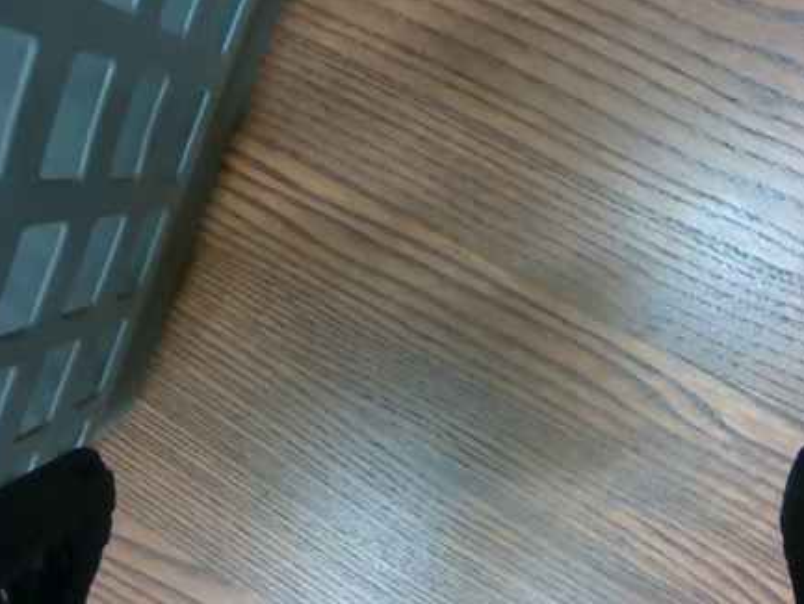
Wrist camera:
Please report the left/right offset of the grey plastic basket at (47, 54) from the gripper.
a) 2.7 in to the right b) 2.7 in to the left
b)
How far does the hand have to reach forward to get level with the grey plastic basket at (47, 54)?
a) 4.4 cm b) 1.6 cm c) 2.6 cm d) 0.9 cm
a)
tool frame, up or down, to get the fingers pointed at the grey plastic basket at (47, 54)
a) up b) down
a)
